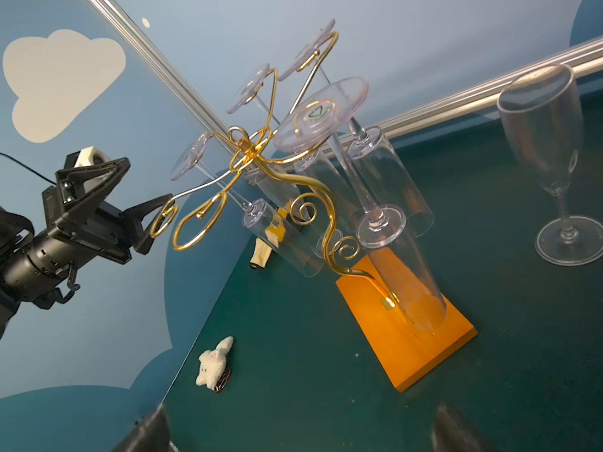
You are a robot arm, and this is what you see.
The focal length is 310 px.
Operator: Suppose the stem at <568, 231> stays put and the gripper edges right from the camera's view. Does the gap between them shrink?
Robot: yes
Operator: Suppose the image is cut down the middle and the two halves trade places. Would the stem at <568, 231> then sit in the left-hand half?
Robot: yes
